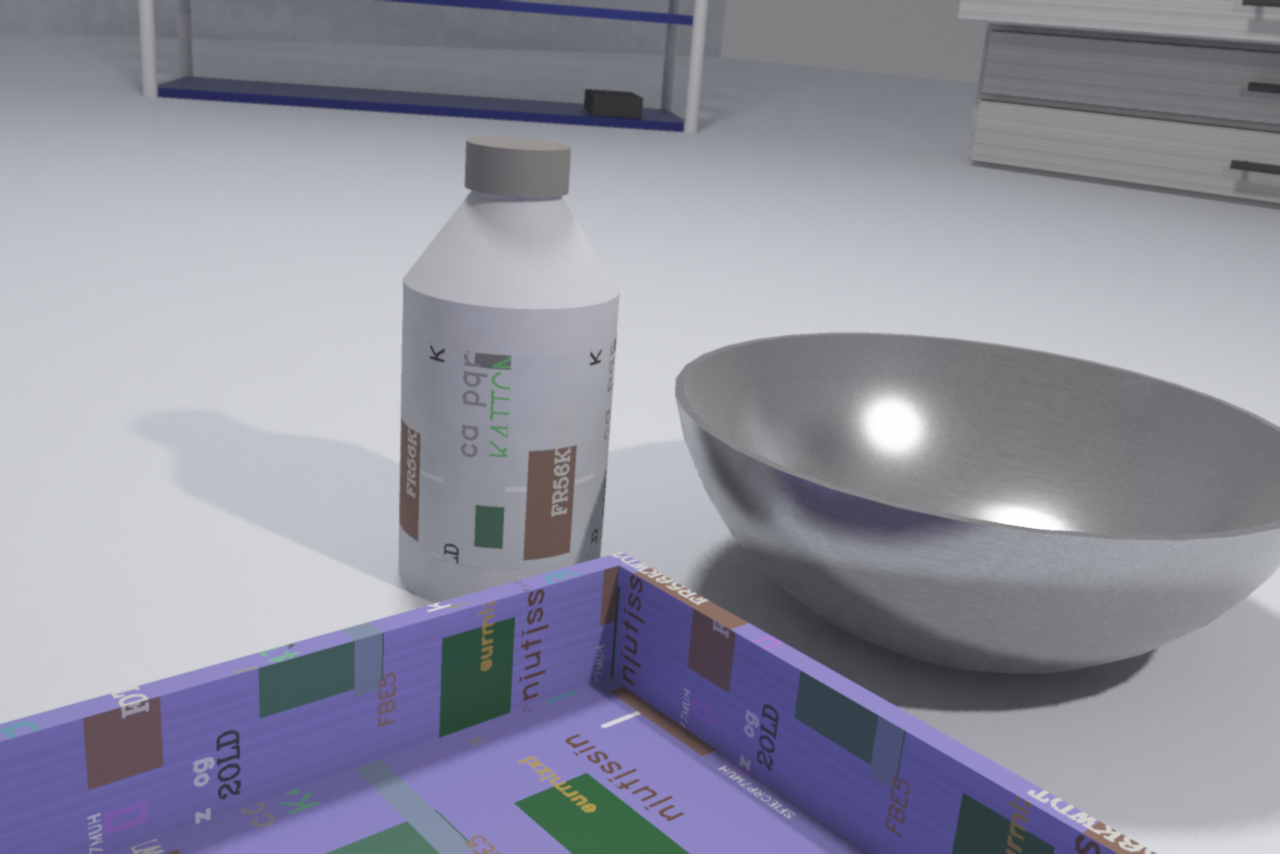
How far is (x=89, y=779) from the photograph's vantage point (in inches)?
9.65

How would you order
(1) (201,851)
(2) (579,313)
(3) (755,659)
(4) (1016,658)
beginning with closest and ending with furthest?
(1) (201,851)
(3) (755,659)
(4) (1016,658)
(2) (579,313)

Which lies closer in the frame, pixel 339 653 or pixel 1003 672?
pixel 339 653

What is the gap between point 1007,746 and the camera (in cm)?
32.3

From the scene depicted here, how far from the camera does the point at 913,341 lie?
18.36 inches

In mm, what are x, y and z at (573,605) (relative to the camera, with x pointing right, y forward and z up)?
(-17, 318, -45)

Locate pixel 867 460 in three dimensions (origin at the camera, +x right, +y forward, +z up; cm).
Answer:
(8.3, 45.6, -1.2)

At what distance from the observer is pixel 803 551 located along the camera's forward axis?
327 millimetres

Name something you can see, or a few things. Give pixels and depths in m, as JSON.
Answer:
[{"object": "bowl", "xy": [989, 467], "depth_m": 0.456}]

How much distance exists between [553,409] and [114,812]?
6.10 inches

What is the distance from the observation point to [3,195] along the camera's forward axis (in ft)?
3.147

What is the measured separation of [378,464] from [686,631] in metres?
0.208

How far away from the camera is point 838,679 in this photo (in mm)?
277

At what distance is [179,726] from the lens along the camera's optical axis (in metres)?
0.255

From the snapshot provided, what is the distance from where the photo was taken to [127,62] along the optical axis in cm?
239.3

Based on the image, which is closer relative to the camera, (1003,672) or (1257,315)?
(1003,672)

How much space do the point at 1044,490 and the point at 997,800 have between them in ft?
0.725

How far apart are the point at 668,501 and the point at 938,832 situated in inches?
8.79
